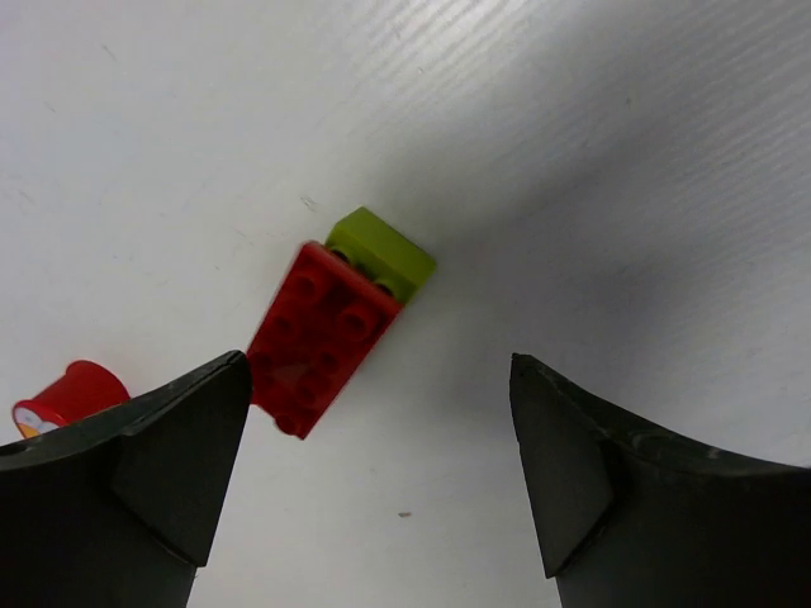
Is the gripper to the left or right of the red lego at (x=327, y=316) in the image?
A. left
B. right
B
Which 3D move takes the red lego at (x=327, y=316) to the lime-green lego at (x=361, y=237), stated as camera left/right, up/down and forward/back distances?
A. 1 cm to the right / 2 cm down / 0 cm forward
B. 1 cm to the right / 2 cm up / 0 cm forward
B
